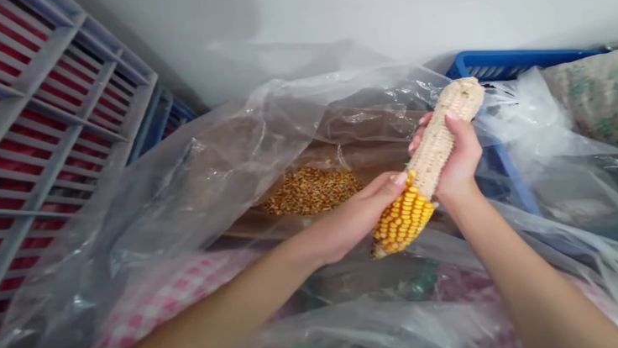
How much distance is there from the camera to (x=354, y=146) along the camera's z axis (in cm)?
62.6

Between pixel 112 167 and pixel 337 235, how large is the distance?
0.305 meters

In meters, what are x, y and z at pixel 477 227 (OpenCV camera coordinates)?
(0.149, 0.065, 0.226)

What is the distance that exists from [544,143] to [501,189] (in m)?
0.126

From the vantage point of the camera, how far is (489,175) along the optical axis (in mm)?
347

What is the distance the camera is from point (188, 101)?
0.674 meters

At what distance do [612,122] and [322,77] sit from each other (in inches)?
17.84

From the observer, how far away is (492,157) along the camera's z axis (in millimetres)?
344

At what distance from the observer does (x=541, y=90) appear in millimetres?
354

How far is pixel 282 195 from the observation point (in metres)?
0.751

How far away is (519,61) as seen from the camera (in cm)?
41.4

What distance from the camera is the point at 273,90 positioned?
0.838 ft

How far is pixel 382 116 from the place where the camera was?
0.411 metres

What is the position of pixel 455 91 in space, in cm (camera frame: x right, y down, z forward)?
(13.4, -9.9, 20.8)

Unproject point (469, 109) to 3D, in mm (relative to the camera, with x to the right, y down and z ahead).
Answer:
(144, -75, 205)
